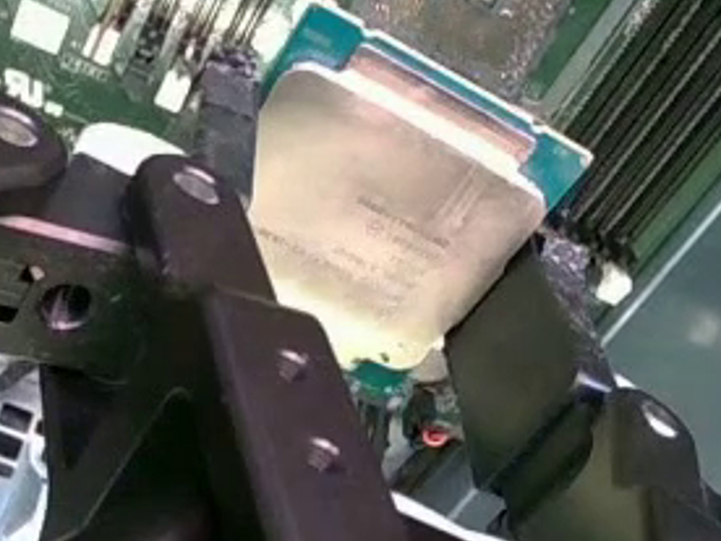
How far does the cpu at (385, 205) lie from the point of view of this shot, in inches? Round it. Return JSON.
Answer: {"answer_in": 6}
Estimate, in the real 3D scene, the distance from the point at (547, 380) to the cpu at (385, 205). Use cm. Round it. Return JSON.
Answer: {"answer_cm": 3}
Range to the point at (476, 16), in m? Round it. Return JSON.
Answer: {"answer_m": 0.27}
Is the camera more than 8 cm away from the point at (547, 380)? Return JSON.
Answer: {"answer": true}
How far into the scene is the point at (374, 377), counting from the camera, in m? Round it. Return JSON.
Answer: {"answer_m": 0.17}
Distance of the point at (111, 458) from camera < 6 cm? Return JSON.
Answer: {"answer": false}
